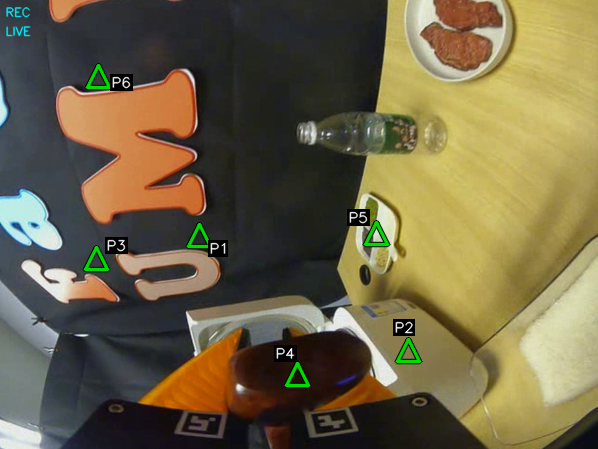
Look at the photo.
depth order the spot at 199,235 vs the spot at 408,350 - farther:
spot at 199,235
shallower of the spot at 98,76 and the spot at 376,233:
spot at 98,76
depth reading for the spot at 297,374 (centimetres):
8.1
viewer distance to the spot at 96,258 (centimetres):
70.6
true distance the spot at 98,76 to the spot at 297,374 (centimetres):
61.3
